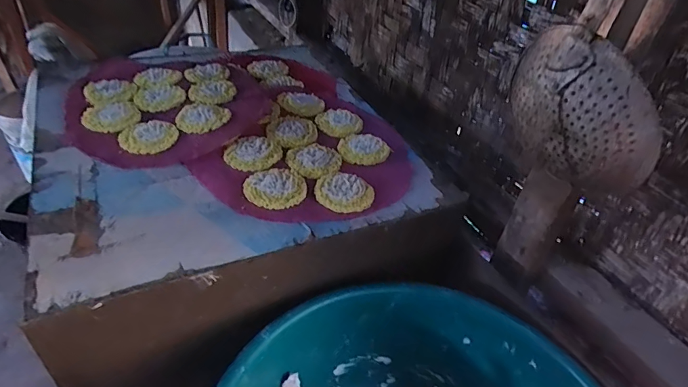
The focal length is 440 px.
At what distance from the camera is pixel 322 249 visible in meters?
0.530

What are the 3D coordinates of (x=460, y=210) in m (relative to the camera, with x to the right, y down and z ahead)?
(0.161, 0.024, 0.608)

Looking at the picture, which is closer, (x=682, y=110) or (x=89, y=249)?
(x=89, y=249)

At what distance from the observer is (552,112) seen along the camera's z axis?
442 mm

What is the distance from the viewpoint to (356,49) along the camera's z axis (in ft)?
3.817

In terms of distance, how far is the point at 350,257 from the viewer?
555 mm

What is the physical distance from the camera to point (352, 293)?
557 mm

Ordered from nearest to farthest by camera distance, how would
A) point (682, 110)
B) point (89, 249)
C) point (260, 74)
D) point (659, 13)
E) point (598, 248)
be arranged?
point (659, 13), point (89, 249), point (682, 110), point (598, 248), point (260, 74)

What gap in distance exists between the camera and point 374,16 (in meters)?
1.026

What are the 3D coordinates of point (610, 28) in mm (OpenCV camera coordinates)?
(275, -170, 454)

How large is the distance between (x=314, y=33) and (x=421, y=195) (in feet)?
2.861

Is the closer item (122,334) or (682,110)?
(122,334)

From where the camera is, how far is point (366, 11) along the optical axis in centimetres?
105.3

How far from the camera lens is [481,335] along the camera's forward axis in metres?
0.570

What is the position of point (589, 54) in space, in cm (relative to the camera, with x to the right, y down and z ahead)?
(22.3, -12.6, 39.8)

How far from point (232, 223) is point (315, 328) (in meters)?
0.165

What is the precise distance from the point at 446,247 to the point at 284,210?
23.5 cm

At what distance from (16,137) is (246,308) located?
1600 mm

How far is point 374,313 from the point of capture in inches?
23.01

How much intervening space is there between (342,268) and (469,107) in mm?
452

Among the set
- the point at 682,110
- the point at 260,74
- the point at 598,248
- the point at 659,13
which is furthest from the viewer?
the point at 260,74

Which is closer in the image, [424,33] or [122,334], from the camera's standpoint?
[122,334]

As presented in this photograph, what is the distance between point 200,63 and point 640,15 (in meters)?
0.683
